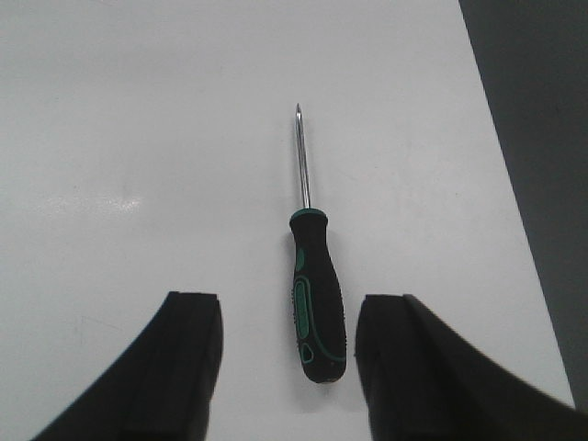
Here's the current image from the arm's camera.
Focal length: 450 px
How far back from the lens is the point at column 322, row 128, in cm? Maybe 37.0 centimeters.
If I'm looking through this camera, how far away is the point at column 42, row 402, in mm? 273 millimeters, roughly.
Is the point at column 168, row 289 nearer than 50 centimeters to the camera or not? yes
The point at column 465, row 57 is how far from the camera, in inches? Depth: 16.0 inches.
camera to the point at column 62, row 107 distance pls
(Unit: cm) The camera is 38.4 centimeters from the point at column 62, row 107.
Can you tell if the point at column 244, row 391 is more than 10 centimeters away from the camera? yes
